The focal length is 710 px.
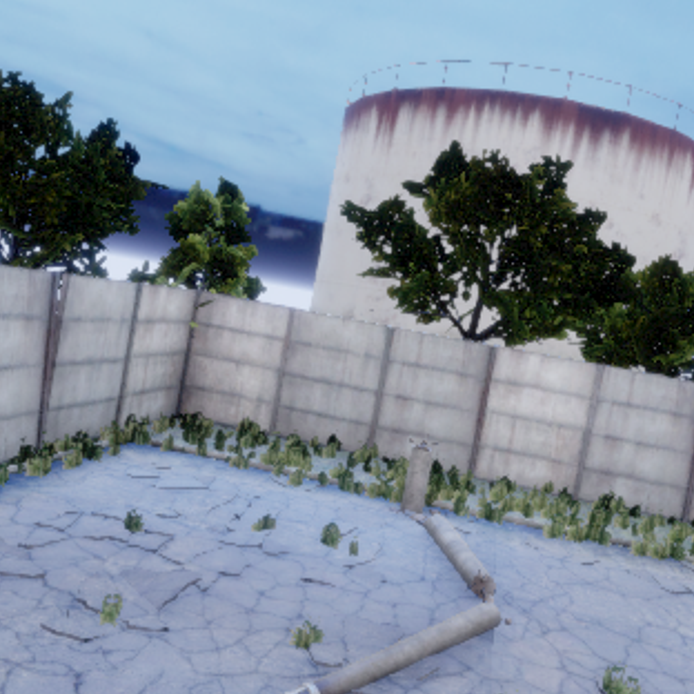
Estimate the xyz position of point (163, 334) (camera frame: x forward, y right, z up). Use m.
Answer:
(19.58, -4.79, 0.31)

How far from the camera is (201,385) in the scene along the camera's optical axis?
836 inches

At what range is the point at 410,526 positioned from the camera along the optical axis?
1433cm

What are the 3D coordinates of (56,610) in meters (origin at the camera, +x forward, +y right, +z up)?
(8.90, -3.40, -3.15)

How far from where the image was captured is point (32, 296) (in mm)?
14493

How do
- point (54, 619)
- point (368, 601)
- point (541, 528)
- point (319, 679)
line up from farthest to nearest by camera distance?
point (541, 528) → point (368, 601) → point (54, 619) → point (319, 679)

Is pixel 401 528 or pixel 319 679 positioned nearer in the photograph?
pixel 319 679

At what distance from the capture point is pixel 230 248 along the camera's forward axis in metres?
22.0

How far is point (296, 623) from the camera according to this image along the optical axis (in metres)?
9.40

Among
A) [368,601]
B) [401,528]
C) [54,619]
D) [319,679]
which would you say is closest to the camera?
[319,679]

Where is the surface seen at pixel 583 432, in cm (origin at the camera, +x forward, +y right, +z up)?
(1886, 651, -235)

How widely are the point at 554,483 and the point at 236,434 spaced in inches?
341

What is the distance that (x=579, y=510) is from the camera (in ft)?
56.4

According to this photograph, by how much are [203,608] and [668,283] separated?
70.7ft

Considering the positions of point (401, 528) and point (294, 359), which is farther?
point (294, 359)

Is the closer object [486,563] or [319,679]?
[319,679]

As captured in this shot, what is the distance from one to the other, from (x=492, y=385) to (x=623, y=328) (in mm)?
7502

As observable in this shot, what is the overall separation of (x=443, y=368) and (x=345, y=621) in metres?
10.8

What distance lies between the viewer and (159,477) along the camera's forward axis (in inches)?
588

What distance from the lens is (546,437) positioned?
19.1 m

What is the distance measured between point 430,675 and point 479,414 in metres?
11.4

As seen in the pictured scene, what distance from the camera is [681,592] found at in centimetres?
1271

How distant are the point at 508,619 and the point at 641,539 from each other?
7403 mm
